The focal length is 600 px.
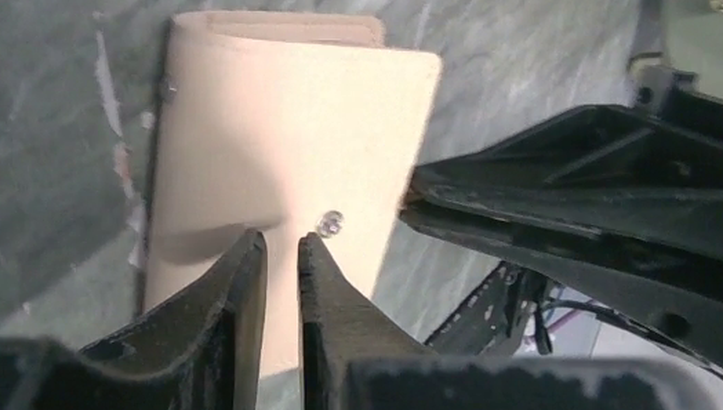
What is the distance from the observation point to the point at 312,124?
14.6 cm

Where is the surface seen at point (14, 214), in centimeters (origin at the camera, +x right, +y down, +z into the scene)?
(-7.6, 0.2, 12.3)

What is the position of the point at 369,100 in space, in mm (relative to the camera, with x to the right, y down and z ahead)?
(2, -27, 155)

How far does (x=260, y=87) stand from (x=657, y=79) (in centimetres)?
14.0

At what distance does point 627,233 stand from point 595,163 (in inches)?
1.11

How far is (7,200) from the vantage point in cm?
12.1

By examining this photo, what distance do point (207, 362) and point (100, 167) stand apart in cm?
8.1

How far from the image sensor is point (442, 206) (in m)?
0.185

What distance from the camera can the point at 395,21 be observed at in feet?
0.700

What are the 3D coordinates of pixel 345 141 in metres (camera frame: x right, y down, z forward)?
(-0.005, -0.017, 0.156)

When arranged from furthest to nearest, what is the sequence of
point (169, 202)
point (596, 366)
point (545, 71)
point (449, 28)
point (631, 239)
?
1. point (545, 71)
2. point (449, 28)
3. point (631, 239)
4. point (169, 202)
5. point (596, 366)

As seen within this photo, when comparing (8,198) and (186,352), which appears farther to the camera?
(8,198)

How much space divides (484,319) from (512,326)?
4.4 centimetres

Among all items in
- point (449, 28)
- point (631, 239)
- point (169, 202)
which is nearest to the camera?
point (169, 202)

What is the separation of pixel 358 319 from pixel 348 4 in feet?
0.416

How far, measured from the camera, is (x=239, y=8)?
0.153 metres

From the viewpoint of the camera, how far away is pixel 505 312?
0.456 meters

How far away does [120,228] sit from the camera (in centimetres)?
14.8

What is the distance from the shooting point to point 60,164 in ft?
0.418

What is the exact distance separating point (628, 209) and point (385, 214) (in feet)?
0.218

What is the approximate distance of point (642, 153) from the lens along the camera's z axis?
0.193 meters

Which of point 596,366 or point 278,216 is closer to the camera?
point 596,366

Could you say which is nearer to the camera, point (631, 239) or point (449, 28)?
point (631, 239)
